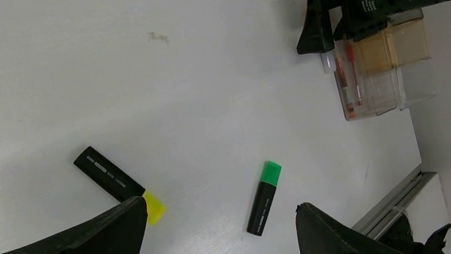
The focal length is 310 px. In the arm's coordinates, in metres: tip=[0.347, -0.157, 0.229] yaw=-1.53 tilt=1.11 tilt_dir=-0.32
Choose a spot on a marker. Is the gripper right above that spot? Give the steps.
Marker: pixel (267, 184)
Where the gripper would land: (107, 205)
Offset right in the image: about 0.209 m
Offset up in the image: about 0.031 m
Image right, in the arm's axes = (cos(yaw), sin(yaw)) = (cos(-1.53), sin(-1.53)) = (0.041, -0.999)
Image up, in the arm's axes = (-sin(yaw), cos(yaw)) = (0.999, 0.041)
Move = offset right * image right + offset up * image up = 0.209 * (0.041, -0.999) + 0.031 * (0.999, 0.041) = (0.040, -0.208) m
Target = tip + move = (0.347, -0.157) + (0.040, -0.208) = (0.387, -0.365) m
Distance to move = sqrt(0.040^2 + (-0.208)^2) = 0.212 m
Lined up (within 0.02 m)? 0.212 >= 0.02, so no
